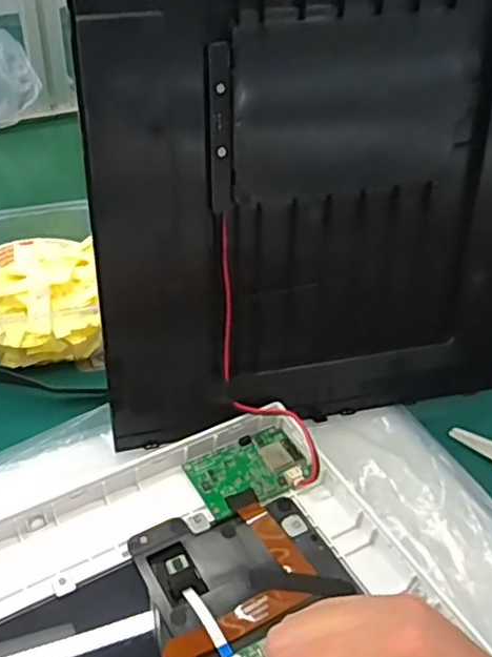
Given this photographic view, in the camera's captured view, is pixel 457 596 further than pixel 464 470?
No

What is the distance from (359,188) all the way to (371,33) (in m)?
0.072

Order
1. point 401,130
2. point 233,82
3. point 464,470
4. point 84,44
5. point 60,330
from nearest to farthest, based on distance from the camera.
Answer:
1. point 84,44
2. point 233,82
3. point 401,130
4. point 464,470
5. point 60,330

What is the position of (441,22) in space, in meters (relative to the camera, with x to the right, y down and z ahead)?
(0.089, -0.143, 0.332)

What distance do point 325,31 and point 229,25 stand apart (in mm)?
47

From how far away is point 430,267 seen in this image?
0.384 meters

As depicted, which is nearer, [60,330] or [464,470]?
[464,470]

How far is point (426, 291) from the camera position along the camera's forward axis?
39.1 centimetres

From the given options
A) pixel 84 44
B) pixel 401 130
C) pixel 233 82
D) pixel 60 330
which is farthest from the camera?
pixel 60 330

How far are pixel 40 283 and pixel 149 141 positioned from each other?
0.178m

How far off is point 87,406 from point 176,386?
7.7cm

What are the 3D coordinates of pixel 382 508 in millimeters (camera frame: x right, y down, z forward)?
(72, 97, 360)

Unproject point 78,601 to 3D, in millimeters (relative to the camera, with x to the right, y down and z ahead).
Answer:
(-80, 131, 298)

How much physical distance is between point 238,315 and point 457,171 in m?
0.136

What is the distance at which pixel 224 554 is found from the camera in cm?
32.3

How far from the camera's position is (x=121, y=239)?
0.315 metres

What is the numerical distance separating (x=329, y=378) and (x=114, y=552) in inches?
6.37

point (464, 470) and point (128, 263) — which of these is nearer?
point (128, 263)

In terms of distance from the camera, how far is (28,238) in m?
0.516

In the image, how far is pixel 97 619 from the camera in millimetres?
293

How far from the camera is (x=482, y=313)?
407 mm

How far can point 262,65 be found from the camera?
1.008ft

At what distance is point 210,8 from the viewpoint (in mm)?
290
